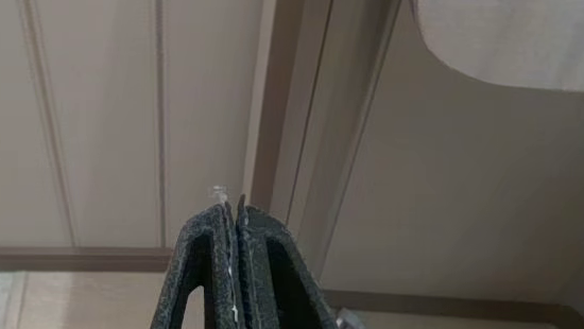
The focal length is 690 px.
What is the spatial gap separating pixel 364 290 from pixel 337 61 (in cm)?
42.9

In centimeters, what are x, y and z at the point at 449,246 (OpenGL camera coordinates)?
(19.8, -10.8, -92.5)

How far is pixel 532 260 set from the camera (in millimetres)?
955

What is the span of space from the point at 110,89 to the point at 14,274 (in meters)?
0.395

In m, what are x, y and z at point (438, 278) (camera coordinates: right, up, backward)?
(0.197, -0.159, -0.983)

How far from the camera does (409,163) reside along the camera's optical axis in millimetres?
798

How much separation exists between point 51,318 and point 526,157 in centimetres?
63.7

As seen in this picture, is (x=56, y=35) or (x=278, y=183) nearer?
(x=56, y=35)

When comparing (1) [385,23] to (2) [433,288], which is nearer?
(1) [385,23]

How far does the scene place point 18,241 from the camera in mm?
945

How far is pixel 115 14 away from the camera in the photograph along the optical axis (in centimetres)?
66.9

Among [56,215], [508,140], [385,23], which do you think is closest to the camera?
[385,23]

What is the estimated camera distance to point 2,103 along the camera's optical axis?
2.447 feet

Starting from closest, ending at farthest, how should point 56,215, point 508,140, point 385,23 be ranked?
point 385,23 → point 508,140 → point 56,215

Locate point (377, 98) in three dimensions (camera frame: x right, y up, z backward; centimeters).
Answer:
(8.0, 6.3, -72.0)

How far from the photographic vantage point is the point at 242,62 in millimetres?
726

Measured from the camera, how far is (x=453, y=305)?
40.13 inches

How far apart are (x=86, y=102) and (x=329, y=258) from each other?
0.387m

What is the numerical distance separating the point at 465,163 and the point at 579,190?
14.3 cm

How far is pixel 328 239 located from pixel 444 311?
0.231 meters

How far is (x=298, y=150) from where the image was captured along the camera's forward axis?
30.35 inches

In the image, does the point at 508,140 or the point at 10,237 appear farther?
the point at 10,237

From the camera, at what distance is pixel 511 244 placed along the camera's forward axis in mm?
924
